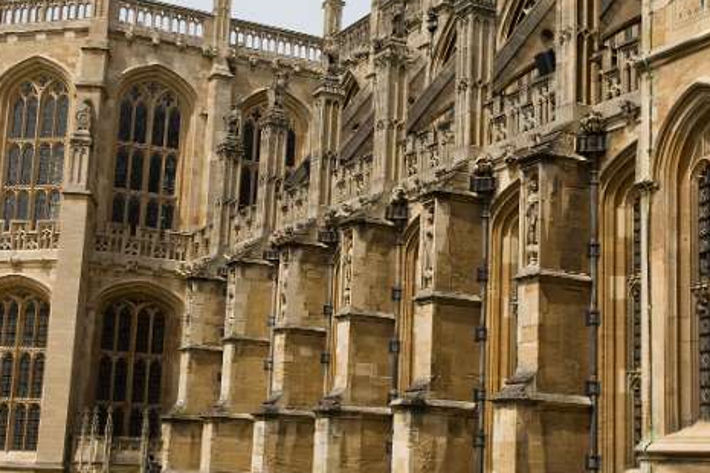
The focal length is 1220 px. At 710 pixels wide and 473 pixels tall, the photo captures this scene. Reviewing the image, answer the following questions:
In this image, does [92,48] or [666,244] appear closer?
[666,244]

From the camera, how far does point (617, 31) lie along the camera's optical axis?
67.0 feet

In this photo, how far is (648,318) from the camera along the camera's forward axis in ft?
50.6

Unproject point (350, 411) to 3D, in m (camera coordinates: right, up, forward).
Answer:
(-0.09, -3.63, 25.47)

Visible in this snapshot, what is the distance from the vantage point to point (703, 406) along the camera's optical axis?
14.6 meters

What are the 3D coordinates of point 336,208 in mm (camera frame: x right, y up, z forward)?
(-449, 699, 30023)

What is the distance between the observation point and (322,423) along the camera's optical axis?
25633mm

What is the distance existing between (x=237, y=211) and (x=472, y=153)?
14.7m

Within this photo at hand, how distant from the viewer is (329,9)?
43.6 m

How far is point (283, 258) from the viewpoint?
29.4m

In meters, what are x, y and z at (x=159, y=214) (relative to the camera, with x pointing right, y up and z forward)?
(-6.46, 0.74, 40.56)

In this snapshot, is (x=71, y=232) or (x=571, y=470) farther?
(x=71, y=232)

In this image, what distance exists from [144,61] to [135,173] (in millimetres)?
3683

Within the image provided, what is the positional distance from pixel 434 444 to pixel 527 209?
17.6 ft

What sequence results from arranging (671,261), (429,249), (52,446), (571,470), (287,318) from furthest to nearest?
(52,446), (287,318), (429,249), (571,470), (671,261)

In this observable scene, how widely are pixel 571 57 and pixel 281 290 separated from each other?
36.7 feet

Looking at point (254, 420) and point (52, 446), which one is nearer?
point (254, 420)

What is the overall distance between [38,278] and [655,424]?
26.7 metres

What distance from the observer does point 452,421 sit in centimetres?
2270

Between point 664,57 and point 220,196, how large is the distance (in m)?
23.8

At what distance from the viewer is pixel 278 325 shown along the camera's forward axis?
29252 mm

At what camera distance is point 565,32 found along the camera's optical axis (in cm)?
2065

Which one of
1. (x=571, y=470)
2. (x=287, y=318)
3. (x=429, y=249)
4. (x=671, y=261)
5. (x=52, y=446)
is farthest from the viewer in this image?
(x=52, y=446)
